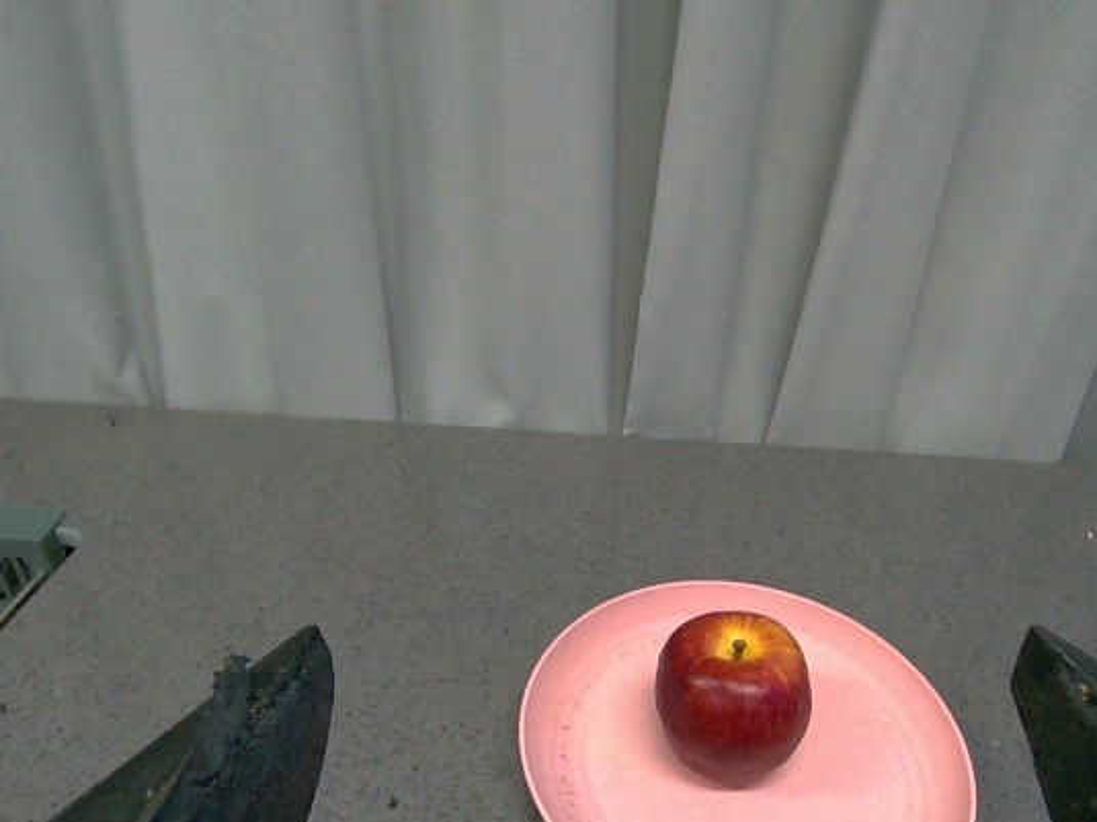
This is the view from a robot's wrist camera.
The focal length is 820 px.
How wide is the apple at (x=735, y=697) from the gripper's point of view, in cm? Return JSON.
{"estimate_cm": 7}
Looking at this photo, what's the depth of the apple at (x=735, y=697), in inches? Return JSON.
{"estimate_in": 15}
